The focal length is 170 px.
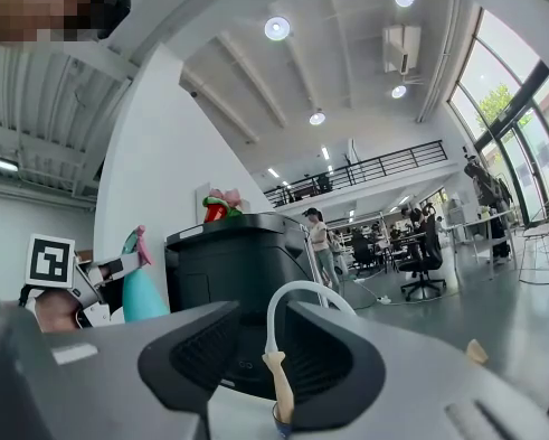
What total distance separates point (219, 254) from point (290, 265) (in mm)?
246

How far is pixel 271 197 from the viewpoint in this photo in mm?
6138

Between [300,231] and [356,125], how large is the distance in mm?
6088

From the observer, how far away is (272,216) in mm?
577

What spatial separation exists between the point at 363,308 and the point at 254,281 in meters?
2.194

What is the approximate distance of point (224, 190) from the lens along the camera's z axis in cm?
231.3

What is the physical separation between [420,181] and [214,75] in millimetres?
6774

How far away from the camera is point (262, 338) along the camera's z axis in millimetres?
450

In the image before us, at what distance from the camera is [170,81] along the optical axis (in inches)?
30.61

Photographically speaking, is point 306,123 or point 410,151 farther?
point 306,123

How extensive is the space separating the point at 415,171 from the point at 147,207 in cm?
619.1

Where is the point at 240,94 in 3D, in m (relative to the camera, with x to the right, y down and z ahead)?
(-1.002, -3.906, 4.511)

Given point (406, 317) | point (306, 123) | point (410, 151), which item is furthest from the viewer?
point (306, 123)

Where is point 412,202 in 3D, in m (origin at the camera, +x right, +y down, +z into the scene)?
(4.789, -0.621, 5.023)

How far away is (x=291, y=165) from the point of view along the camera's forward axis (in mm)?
6175

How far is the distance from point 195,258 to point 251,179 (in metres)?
3.009

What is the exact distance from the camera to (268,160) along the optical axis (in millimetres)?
6265

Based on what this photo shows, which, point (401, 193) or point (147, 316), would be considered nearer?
point (147, 316)

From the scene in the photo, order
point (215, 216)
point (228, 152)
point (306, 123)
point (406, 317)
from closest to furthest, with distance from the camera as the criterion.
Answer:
1. point (215, 216)
2. point (406, 317)
3. point (228, 152)
4. point (306, 123)

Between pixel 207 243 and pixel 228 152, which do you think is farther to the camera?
pixel 228 152

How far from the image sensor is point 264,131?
6.152 m

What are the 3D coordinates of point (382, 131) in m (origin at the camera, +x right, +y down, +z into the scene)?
(3.649, -2.938, 4.798)

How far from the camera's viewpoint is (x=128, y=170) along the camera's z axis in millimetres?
522
